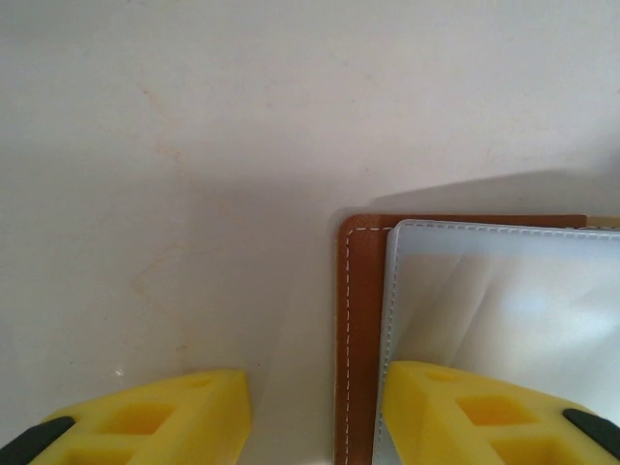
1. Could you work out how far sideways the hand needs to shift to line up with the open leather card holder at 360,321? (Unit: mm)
right 9 mm
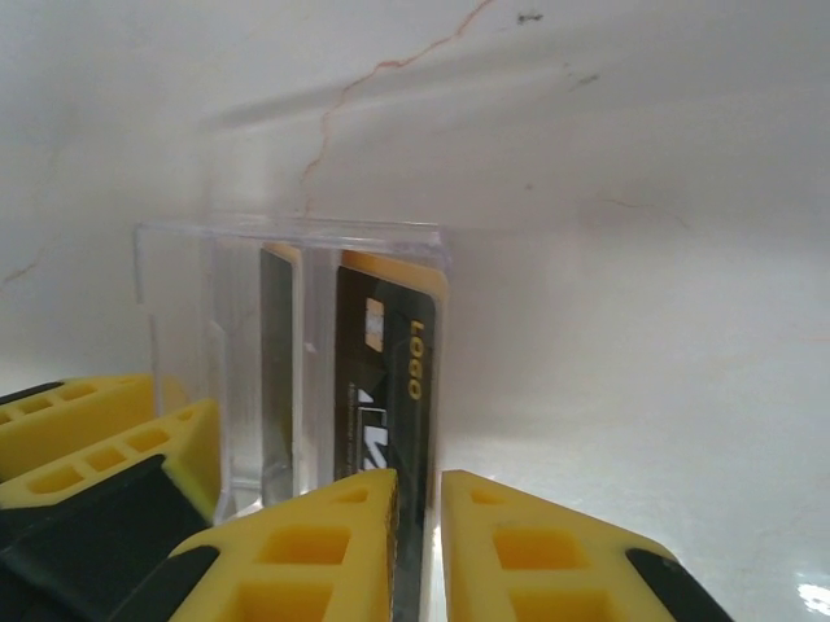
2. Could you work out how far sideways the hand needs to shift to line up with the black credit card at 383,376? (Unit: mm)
left 8 mm
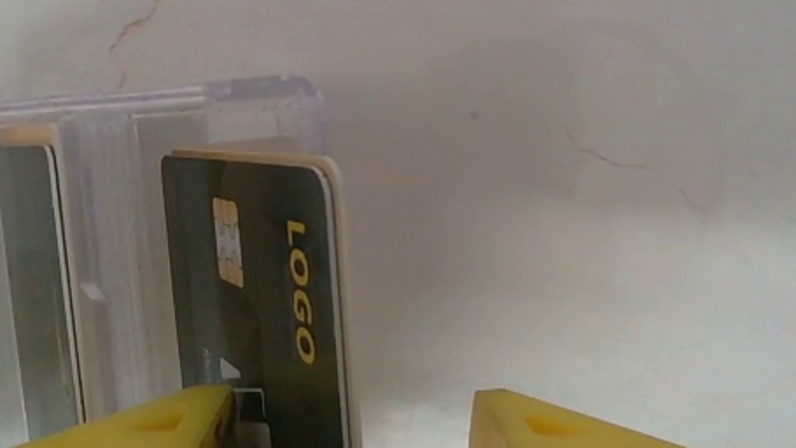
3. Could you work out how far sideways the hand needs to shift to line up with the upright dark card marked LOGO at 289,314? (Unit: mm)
left 9 mm
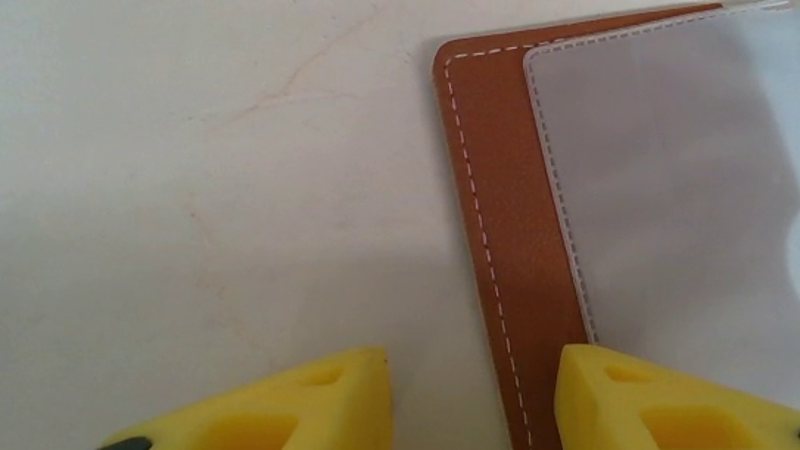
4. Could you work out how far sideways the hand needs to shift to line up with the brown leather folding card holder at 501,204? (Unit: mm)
right 5 mm
